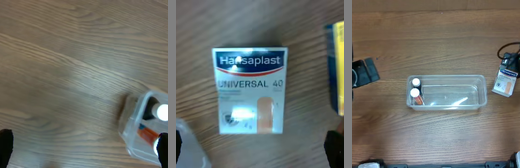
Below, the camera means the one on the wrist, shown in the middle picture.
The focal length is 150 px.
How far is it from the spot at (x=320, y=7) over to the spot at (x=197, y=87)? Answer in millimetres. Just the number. 188
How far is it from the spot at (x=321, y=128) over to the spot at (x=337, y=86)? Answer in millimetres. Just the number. 81
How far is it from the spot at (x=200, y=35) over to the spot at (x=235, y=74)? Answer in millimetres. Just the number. 75
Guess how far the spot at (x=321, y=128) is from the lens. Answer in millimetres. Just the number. 231
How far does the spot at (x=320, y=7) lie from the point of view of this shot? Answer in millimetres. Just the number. 180
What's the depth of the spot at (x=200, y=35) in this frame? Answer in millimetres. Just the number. 187
